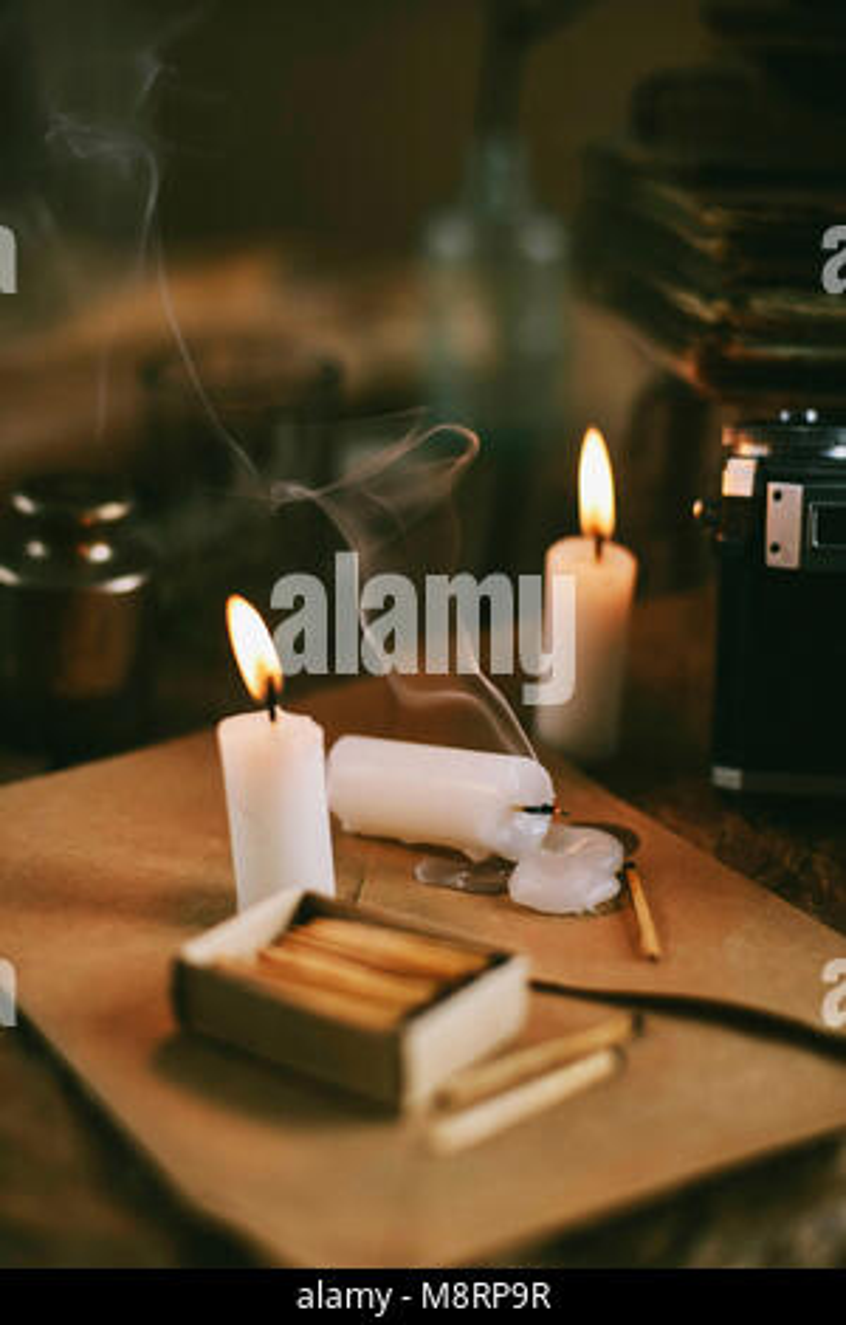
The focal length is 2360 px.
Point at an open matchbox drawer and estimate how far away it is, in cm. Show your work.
Location: (334, 1038)
Edges: (176, 976), (514, 1036)
Size in the image = √((514 - 176)² + (1036 - 976)²) = 343 px
True size ≈ 5.5 cm
Depth = focal length × true size / size in the image = 2360 × 5.5 / 343 = 37.8 cm
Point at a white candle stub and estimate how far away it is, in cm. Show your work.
Location: (441, 796)
Edges: (331, 776), (548, 816)
Size in the image = √((548 - 331)² + (816 - 776)²) = 221 px
True size ≈ 4.1 cm
Depth = focal length × true size / size in the image = 2360 × 4.1 / 221 = 43.8 cm
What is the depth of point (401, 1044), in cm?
36.8
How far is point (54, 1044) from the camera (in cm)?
39.6
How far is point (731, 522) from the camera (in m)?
0.461
